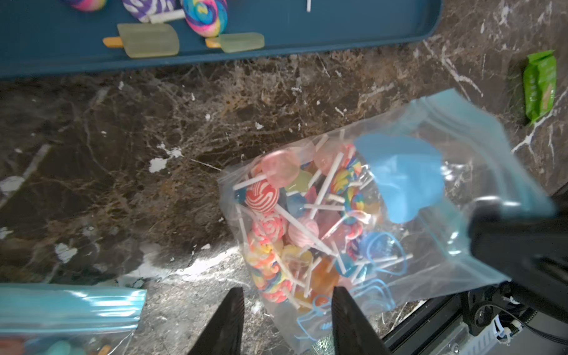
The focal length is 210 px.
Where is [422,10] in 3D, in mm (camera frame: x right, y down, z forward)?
(126, -142, 191)

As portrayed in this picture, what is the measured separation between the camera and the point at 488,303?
25.6cm

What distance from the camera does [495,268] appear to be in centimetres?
8.1

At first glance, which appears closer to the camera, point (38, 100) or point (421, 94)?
point (38, 100)

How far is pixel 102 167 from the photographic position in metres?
0.117

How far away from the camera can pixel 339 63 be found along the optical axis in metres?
0.168

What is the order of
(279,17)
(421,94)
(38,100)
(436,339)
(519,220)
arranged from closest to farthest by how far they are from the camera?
(519,220) → (38,100) → (279,17) → (421,94) → (436,339)

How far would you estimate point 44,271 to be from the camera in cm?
11.1

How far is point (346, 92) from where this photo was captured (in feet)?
0.566

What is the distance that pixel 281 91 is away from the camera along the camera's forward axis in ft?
0.498

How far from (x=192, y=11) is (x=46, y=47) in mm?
70

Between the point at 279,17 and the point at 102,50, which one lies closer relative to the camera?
the point at 102,50

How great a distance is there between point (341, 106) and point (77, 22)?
0.538 ft

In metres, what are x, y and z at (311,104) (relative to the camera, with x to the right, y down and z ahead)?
(0.021, -0.052, 0.161)

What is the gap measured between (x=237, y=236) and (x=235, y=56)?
0.104 meters

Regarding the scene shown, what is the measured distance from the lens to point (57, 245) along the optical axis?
0.369 feet

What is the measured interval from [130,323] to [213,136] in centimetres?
11.4
